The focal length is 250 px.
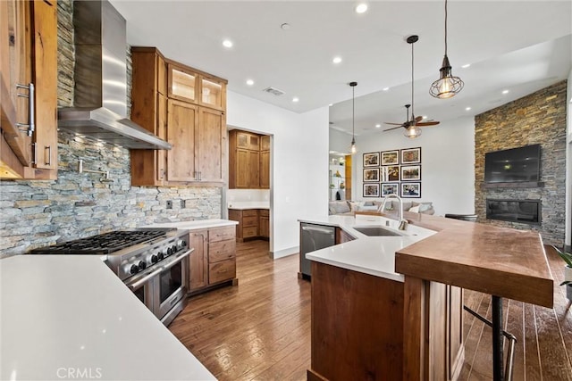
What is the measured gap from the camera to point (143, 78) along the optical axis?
2.87 m

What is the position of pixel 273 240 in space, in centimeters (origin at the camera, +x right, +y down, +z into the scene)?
(-24, 98, 480)

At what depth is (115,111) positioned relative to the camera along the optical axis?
2326 mm

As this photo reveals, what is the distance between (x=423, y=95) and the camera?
592 cm

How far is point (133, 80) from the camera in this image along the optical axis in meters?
2.87

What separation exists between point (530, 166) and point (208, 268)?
764 cm

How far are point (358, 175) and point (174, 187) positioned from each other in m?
8.41

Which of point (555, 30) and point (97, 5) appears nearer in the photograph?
point (97, 5)

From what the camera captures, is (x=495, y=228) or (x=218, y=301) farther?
(x=218, y=301)

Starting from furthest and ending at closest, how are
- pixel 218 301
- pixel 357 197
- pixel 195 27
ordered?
1. pixel 357 197
2. pixel 218 301
3. pixel 195 27

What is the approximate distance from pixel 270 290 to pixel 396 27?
3397 millimetres

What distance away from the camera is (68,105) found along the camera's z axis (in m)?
2.09

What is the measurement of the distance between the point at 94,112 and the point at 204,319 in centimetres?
214

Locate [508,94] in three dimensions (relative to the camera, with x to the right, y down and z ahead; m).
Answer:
(5.37, -2.32, 5.92)

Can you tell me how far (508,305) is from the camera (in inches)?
116

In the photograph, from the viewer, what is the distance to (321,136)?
588 cm

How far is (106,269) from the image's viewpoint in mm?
1313

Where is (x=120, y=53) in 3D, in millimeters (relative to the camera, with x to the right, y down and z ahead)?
(-1619, -1335, 2400)

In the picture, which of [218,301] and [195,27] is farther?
[218,301]

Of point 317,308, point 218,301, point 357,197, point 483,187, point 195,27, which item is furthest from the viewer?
point 357,197

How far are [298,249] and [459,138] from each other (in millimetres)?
6663

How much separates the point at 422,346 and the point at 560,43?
536cm

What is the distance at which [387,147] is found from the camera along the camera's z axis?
957 cm
